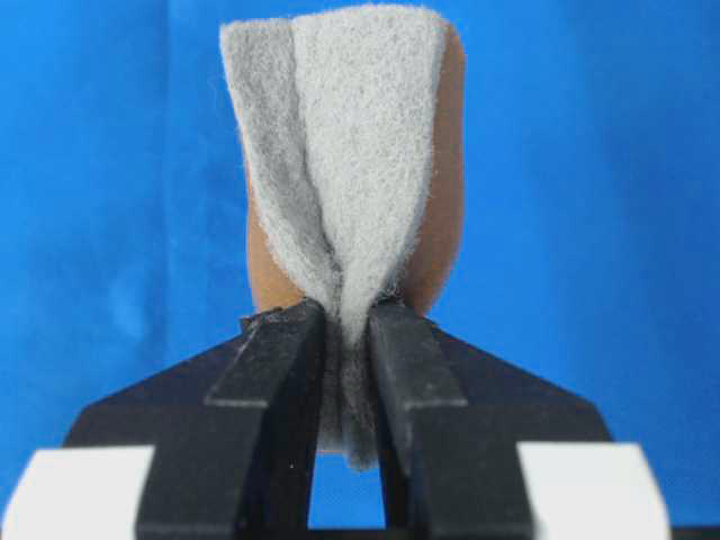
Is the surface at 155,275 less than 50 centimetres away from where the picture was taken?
yes
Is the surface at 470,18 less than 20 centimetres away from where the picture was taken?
no
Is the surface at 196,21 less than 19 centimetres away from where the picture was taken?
no
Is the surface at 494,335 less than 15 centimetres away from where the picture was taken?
no
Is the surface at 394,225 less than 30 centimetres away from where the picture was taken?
yes
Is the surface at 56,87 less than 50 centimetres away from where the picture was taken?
yes
